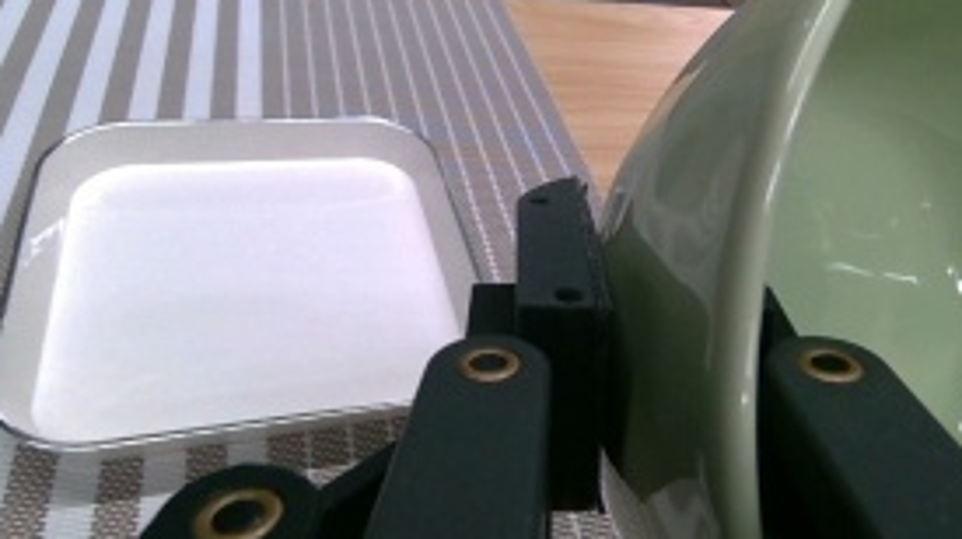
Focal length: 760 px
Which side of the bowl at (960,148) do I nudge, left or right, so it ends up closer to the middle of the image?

right

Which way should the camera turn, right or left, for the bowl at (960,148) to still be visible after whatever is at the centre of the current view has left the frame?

right

